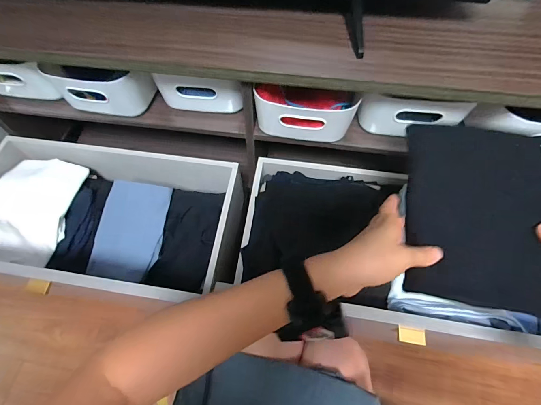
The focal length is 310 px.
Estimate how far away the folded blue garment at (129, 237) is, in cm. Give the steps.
Edges: (144, 183), (119, 280)
Physical size ≈ 23.2 cm
Apparent size = sqrt((144 - 119)^2 + (280 - 183)^2) = 100 px
Depth = focal length * physical size / apparent size = 310 * 23.2 / 100 = 71.9 cm
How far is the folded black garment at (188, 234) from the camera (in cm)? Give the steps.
Edges: (196, 191), (172, 289)
Physical size ≈ 23.4 cm
Apparent size = sqrt((196 - 172)^2 + (289 - 191)^2) = 101 px
Depth = focal length * physical size / apparent size = 310 * 23.4 / 101 = 71.8 cm
